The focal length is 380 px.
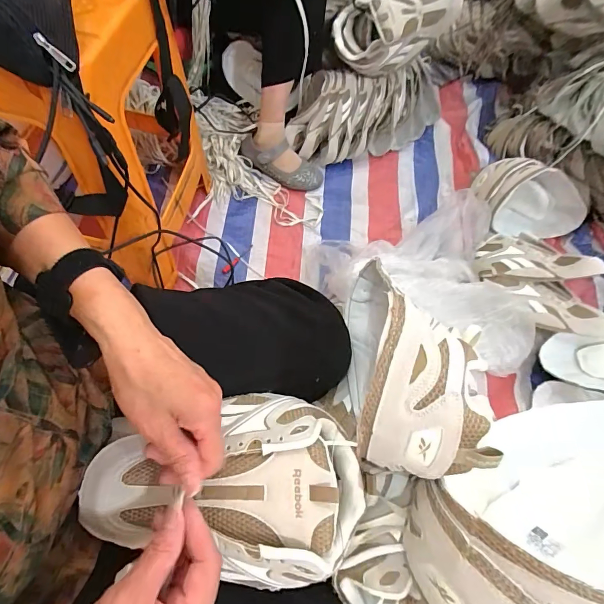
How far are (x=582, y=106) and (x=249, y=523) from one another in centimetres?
114.1

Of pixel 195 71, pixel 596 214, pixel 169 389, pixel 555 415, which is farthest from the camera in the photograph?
pixel 596 214

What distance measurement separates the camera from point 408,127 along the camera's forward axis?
3.687 ft

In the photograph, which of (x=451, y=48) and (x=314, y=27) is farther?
(x=451, y=48)

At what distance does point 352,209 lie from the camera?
997 mm

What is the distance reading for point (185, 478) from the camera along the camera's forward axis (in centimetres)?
26.1

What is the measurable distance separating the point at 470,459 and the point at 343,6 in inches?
38.18

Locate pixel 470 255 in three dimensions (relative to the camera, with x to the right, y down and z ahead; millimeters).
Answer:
(376, -107, 916)

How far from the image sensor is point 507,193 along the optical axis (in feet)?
3.186

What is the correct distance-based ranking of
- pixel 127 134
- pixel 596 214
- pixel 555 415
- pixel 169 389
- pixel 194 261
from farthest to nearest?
pixel 596 214
pixel 194 261
pixel 127 134
pixel 555 415
pixel 169 389

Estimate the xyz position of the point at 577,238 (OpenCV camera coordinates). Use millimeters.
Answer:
(709, -167, 1085)

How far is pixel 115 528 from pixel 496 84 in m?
1.554

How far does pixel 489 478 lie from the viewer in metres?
0.377

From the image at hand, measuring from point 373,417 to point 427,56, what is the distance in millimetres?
1187

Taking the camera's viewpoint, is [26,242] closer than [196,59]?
Yes

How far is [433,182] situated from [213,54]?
2.384 ft

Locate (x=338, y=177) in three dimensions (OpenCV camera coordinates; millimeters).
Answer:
(91, -342, 1047)

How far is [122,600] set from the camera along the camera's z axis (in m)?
0.212

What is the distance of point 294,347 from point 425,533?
0.188 m

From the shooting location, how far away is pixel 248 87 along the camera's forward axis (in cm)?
105.4

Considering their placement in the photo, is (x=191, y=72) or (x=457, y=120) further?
(x=457, y=120)

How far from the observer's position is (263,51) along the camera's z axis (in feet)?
3.106

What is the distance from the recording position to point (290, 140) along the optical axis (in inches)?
39.37
